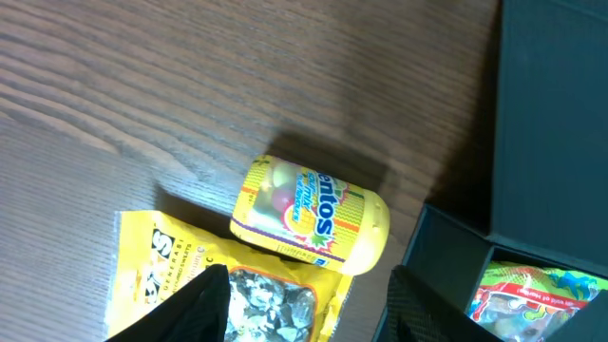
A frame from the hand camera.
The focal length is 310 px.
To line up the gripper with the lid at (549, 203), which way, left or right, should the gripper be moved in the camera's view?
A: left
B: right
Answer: B
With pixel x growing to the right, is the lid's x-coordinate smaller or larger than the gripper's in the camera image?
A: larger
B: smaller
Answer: A
